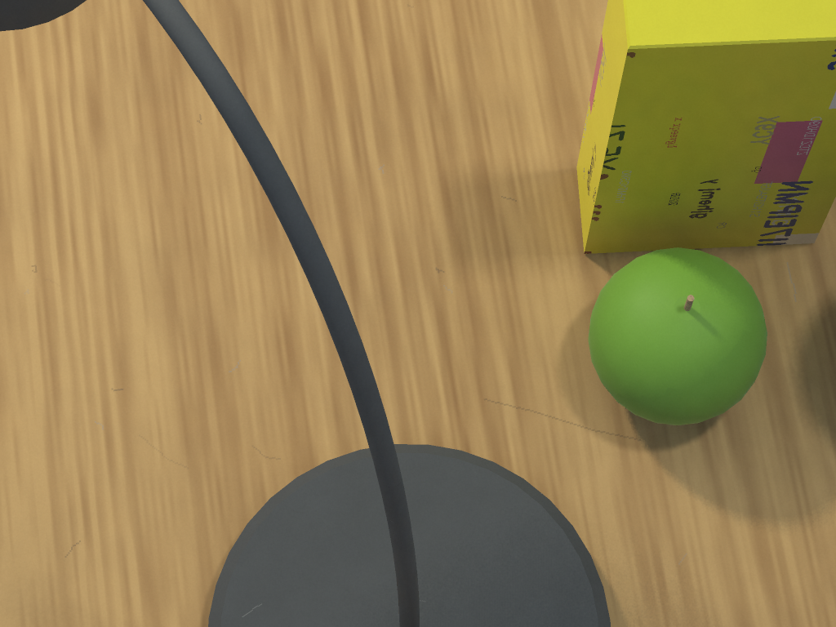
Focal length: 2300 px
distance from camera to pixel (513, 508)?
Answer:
855mm
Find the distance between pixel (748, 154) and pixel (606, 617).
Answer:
177mm
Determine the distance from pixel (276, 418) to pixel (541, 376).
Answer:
104mm
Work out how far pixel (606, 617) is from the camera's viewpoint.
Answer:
845mm
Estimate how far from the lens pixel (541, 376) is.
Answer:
892mm
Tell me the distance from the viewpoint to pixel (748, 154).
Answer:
827mm
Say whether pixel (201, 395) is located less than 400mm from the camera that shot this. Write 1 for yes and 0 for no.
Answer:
0
